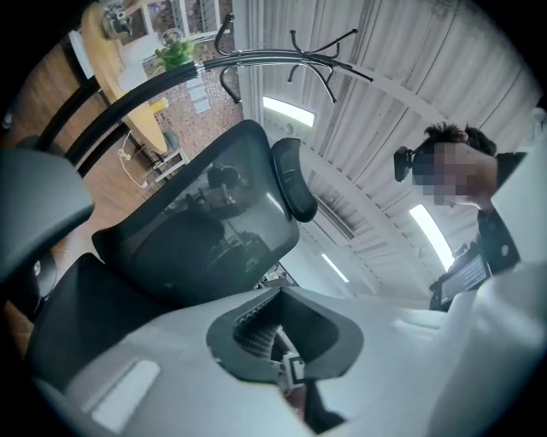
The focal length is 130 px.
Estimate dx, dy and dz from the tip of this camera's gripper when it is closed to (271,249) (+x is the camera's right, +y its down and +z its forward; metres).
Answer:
(-0.028, 0.060, 0.375)

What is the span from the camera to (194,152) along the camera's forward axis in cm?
228.4

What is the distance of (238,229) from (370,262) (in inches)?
139.47

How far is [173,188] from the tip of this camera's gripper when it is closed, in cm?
27.2

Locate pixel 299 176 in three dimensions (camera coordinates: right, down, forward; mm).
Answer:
(94, -180, 508)

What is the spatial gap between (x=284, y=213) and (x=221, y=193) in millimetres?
259

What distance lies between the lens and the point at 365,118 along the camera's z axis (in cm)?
123.7

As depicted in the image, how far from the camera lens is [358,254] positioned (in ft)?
9.755

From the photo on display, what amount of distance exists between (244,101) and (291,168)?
2915 millimetres

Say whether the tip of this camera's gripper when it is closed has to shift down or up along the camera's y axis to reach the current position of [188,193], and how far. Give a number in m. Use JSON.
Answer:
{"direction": "up", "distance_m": 0.112}

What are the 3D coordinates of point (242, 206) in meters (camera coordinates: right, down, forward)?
(-0.098, -0.037, 0.360)

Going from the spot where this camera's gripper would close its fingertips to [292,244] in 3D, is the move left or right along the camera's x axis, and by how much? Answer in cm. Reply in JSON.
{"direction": "right", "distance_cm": 6.5}

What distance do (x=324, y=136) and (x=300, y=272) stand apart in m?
3.760

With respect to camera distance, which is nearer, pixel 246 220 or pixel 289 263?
pixel 246 220

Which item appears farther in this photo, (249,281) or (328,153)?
(328,153)

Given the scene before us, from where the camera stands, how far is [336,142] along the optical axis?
1829 millimetres

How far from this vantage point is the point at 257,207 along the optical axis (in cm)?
40.2

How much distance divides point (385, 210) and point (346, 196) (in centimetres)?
70.6

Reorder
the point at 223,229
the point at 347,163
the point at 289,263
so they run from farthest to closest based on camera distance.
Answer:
1. the point at 289,263
2. the point at 347,163
3. the point at 223,229

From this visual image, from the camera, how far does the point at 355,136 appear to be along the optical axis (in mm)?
1523

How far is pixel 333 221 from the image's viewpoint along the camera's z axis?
2.618 m

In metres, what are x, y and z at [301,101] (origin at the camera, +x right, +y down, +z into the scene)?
(0.430, -2.063, 1.759)

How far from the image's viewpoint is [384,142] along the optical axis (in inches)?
48.97

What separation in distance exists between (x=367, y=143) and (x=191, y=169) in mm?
2134

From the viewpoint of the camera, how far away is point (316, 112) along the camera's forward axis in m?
1.714

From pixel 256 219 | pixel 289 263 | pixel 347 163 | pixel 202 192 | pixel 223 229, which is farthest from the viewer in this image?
pixel 289 263

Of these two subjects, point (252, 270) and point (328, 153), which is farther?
point (328, 153)
